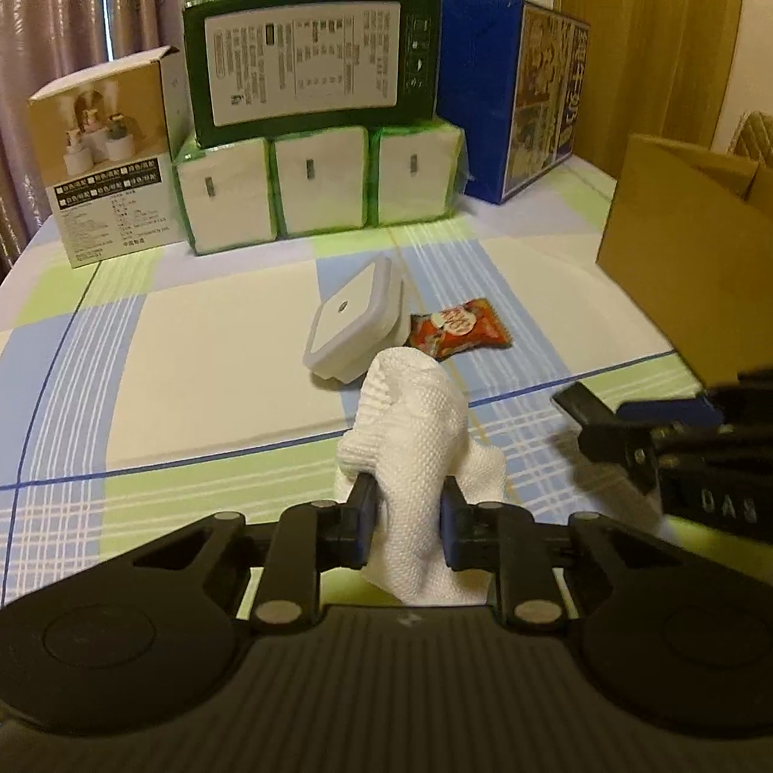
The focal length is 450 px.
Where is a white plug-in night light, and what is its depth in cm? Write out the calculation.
Pixel: (350, 321)
Edge pixels: (307, 369), (409, 283)
Size in the image = √((409 - 307)² + (369 - 283)²) = 133 px
Real size ≈ 7.6 cm
Depth = focal length × real size / size in the image = 450 × 7.6 / 133 = 25.7 cm
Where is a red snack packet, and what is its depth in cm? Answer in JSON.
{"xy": [460, 327], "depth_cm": 27.8}
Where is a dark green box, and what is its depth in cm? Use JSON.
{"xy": [308, 66], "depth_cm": 27.6}
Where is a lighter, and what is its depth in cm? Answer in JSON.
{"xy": [582, 405], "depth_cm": 20.4}
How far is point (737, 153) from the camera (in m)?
0.629
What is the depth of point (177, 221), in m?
0.356
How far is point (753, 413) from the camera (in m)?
0.149
